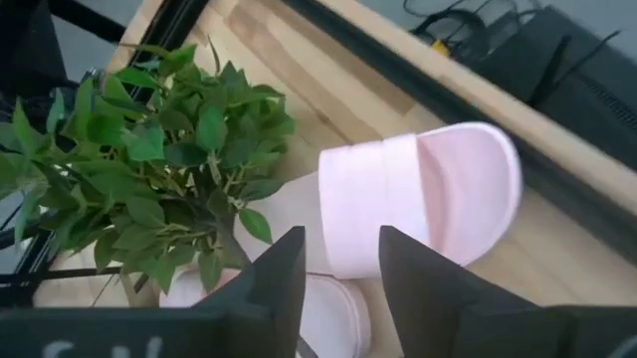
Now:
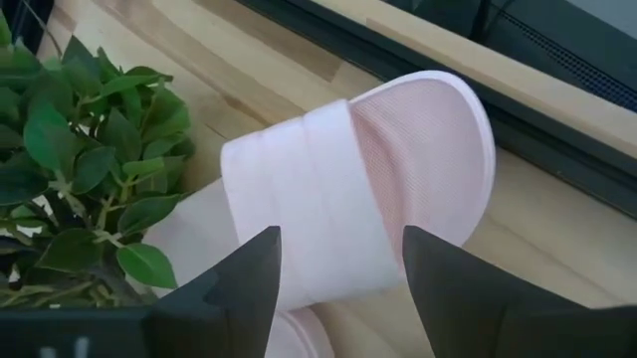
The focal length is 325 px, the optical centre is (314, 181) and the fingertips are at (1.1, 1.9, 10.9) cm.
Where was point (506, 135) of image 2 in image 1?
[536, 181]
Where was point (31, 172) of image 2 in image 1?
[198, 148]
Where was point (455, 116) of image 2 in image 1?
[494, 162]
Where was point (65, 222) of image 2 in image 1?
[205, 185]
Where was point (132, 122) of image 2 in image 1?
[254, 124]
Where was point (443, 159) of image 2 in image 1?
[480, 190]
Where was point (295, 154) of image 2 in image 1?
[372, 168]
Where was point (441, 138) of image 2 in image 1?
[481, 175]
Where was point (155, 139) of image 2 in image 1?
[265, 139]
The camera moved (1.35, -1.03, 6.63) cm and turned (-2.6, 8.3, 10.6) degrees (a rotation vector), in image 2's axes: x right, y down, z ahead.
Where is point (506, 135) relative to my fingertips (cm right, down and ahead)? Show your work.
Match in image 1: (536, 181)
Lens distortion: small
With the camera's turn undone = (536, 181) rotated by (2.6, -8.3, -10.6) degrees = (469, 133)
Shift in x = 469 - 506 = -37 px
Pixels from centre = 469 - 314 = 155 px
Depth = (focal length * move right - pixels from centre * move ahead) / shift = (325 * 1.35 - 155 * 6.63) / (-37) = (438.75 - 1027.65) / (-37) = -588.9 / (-37) = 15.9 cm
Right of the camera = (x - centre x) * depth / focal length = (506 - 314) * 15.9 / 325 = 9.4 cm
Down from the camera = (y - centre y) * depth / focal length = (135 - 181) * 15.9 / 325 = -2.3 cm
From the fingertips = (right, down, depth) - fingertips = (9.4, -2.3, 15.9) - (1.1, 1.9, 10.9) = (8.3, -4.2, 5.0) cm
Between the fingers? no
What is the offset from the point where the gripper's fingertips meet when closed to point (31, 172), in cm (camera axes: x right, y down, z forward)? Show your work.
Match in image 1: (198, 148)
Lens distortion: small
With the camera's turn undone = (198, 148) rotated by (2.6, -8.3, -10.6) degrees = (135, 158)
Shift in x = 135 - 31 = 104 px
Pixels from centre = 135 - 314 = -179 px
Depth = (focal length * move right - pixels from centre * move ahead) / shift = (325 * 1.35 - (-179) * 6.63) / 104 = (438.75 - (-1186.77)) / 104 = 1625.52 / 104 = 15.6 cm
Right of the camera ~ -13.8 cm
Down from the camera ~ -0.4 cm
From the fingertips = (right, down, depth) - fingertips = (-13.8, -0.4, 15.6) - (1.1, 1.9, 10.9) = (-14.9, -2.3, 4.7) cm
Between the fingers? no
